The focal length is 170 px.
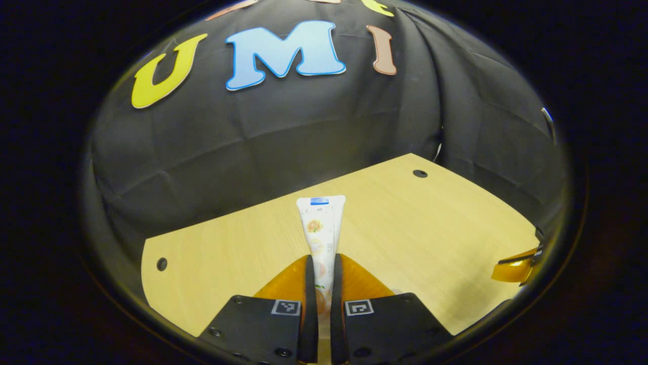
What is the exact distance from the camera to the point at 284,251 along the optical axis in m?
0.287

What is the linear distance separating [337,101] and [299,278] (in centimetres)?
54.5

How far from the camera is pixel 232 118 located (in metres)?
0.374

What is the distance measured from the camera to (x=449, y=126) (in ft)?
2.058

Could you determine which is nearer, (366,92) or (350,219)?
(350,219)

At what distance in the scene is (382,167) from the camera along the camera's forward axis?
55.2 cm

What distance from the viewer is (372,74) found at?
17.92 inches

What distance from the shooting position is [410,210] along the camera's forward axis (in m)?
0.350

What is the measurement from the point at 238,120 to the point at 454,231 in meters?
0.642

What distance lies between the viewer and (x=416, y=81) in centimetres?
52.4

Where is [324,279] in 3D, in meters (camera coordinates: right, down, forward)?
(0.000, 0.083, 0.108)

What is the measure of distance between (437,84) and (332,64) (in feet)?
2.111

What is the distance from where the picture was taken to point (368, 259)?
0.256 meters

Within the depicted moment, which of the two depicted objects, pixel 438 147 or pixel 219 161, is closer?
pixel 219 161

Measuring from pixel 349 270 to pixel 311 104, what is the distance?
0.499m

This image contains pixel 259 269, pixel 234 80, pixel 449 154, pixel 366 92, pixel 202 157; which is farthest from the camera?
pixel 449 154

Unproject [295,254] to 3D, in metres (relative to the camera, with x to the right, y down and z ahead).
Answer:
(-0.054, 0.149, 0.280)

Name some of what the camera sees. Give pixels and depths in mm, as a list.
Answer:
- toothpaste [321, 235]: 132 mm
